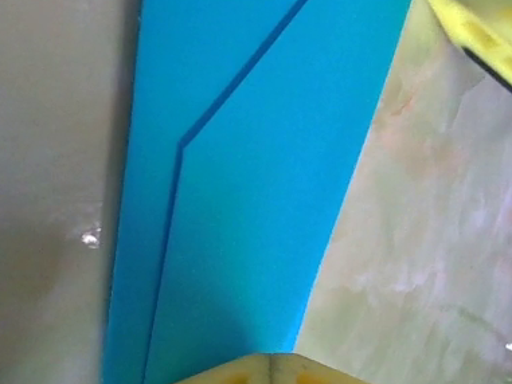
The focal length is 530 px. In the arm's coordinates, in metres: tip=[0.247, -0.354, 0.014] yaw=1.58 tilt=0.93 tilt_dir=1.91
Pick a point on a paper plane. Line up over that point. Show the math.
Paper plane: pixel (253, 117)
Where the gripper would land: (256, 342)
Offset right in the image ≈ -0.004 m
Offset up in the image ≈ 0.042 m
Image right, in the arm's axes = (cos(yaw), sin(yaw)) = (cos(1.58), sin(1.58)) = (-0.009, 1.000)
Image up, in the arm's axes = (-sin(yaw), cos(yaw)) = (-1.000, -0.009)
Move = offset right × image right + offset up × image up = -0.004 × (-0.009, 1.000) + 0.042 × (-1.000, -0.009) = (-0.042, -0.004) m
New position = tip + move = (0.247, -0.354) + (-0.042, -0.004) = (0.205, -0.358) m
Length of the move = √((-0.042)² + (-0.004)²) = 0.042 m
Lined up to begin with (within 0.02 m)? 0.042 ≥ 0.02, so no
